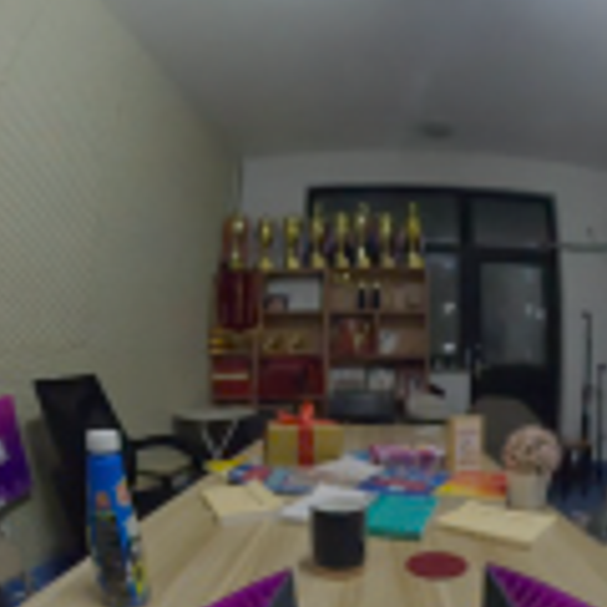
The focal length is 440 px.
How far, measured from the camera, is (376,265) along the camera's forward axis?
3.742 m

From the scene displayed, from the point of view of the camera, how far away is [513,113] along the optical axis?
313.9 cm

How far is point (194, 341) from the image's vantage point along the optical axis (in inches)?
136.78

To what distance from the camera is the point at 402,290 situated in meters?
3.760

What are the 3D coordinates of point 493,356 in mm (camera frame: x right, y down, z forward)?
(1736, 449, 3793)

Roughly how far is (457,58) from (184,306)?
2.636 m

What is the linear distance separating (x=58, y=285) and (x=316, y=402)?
2346mm

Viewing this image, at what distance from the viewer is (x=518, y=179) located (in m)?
3.932

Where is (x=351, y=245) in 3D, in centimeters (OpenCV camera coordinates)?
(40.1, -51.5, 383.4)

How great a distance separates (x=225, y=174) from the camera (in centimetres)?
398.6

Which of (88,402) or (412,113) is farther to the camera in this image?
(412,113)

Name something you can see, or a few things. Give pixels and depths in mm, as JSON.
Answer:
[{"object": "blue bottle", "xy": [108, 503], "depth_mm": 412}, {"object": "dark cup", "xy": [336, 528], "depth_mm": 515}]

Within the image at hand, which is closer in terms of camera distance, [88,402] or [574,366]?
[88,402]

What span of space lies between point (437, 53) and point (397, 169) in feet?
5.356

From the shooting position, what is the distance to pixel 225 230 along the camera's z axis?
402.2 centimetres

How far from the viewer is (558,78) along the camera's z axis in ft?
8.183

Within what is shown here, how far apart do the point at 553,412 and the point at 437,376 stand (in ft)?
4.067

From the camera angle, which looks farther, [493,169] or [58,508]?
[493,169]
